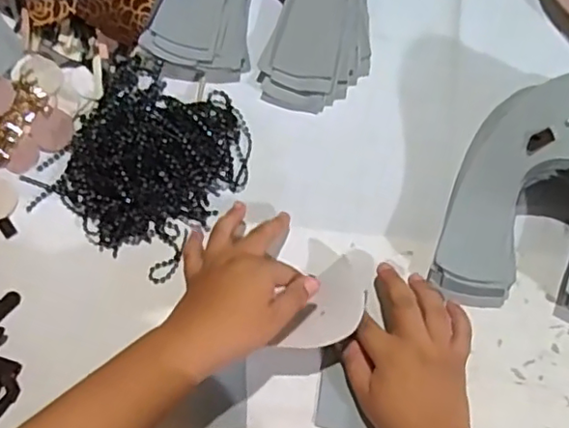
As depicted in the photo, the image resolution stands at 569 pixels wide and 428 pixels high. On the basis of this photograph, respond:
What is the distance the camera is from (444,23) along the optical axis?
1.860 ft

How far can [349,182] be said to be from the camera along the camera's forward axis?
52.0cm

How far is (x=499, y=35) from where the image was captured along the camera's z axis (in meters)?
0.56

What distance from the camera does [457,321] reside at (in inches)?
17.78

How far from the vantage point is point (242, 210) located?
482 millimetres

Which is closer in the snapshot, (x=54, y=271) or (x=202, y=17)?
(x=54, y=271)

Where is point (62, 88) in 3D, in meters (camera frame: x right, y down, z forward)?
(-0.192, -0.106, 0.536)

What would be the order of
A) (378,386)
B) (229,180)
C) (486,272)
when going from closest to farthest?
1. (378,386)
2. (486,272)
3. (229,180)

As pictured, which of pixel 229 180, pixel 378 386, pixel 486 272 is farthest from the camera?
pixel 229 180

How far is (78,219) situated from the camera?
50.7cm

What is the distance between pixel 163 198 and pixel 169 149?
4.0cm

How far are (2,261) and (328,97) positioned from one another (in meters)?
0.31

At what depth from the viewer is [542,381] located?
1.513ft

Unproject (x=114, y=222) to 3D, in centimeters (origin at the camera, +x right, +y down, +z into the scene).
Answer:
(-13.8, 0.9, 49.1)

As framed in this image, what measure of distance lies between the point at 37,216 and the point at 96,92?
120mm

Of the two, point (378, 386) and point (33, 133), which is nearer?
point (378, 386)

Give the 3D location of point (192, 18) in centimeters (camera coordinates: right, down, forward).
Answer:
(-7.9, -16.5, 54.2)

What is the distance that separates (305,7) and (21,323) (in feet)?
1.16

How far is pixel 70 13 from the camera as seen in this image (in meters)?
0.53

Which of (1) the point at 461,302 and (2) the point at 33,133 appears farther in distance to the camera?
(2) the point at 33,133

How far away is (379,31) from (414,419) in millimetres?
342

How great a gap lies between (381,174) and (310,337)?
15.8 centimetres

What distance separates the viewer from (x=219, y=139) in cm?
51.7
